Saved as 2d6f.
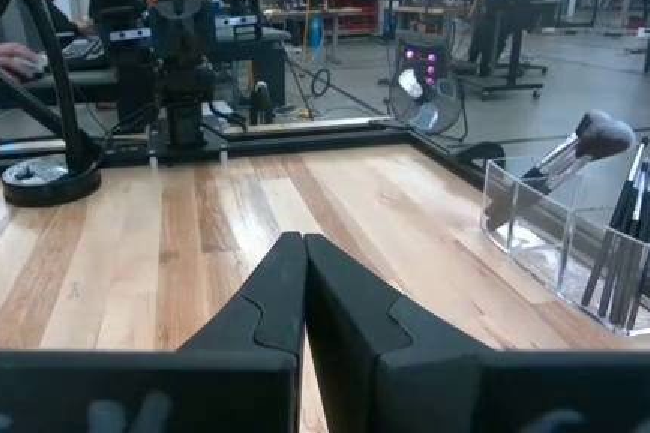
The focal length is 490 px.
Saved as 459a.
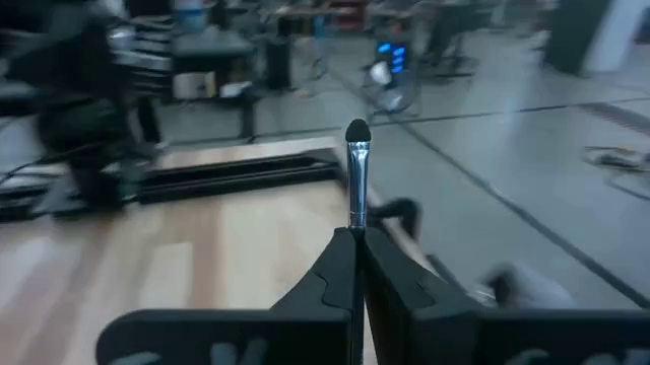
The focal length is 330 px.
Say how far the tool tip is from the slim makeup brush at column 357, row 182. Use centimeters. 2.2 centimetres
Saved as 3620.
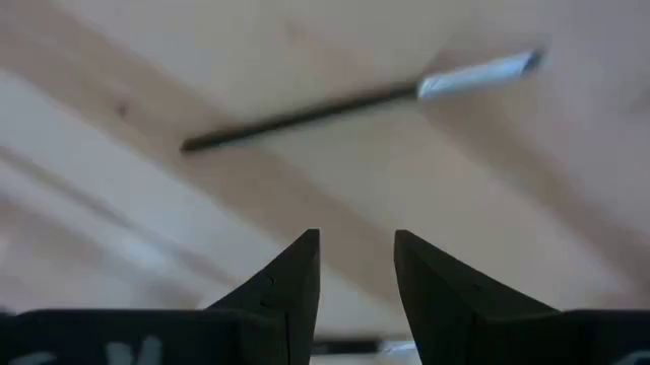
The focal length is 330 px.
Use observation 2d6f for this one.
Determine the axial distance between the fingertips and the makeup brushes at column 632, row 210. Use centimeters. 23.6 centimetres
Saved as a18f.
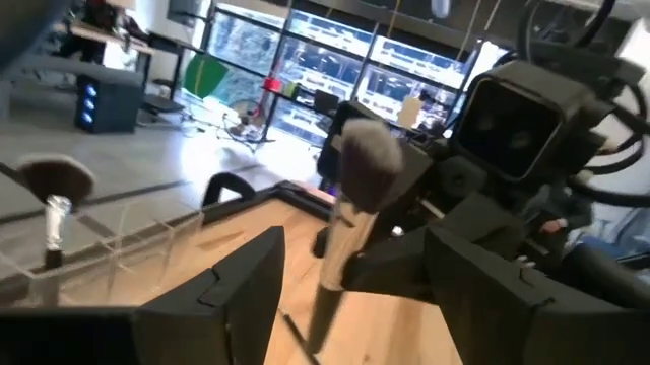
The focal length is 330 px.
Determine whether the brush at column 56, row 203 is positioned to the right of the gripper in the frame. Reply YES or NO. NO
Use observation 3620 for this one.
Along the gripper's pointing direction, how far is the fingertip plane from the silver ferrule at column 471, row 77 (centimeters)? 4.1 centimetres
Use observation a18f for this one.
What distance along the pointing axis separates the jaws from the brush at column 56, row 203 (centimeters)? 16.4 centimetres
